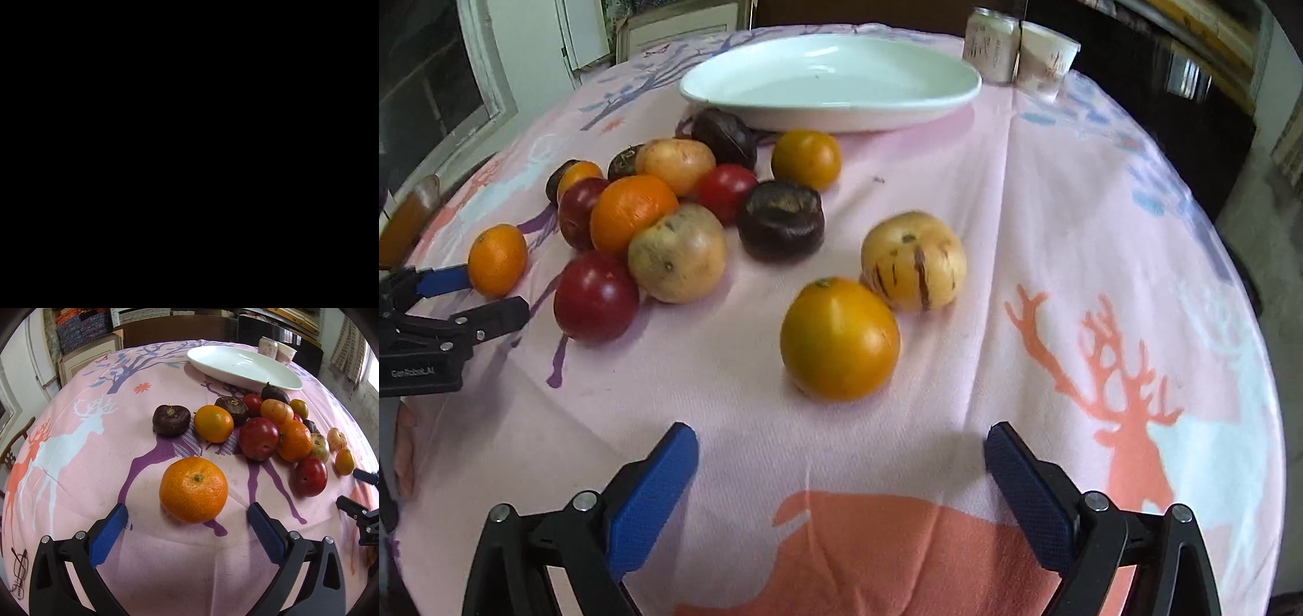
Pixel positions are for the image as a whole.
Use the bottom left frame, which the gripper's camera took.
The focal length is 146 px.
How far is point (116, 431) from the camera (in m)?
0.162
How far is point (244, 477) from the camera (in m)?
0.129
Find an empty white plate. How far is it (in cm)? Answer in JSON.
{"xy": [241, 367], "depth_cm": 26.7}
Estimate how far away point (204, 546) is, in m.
0.097
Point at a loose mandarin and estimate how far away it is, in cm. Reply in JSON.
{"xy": [193, 490], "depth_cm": 8.3}
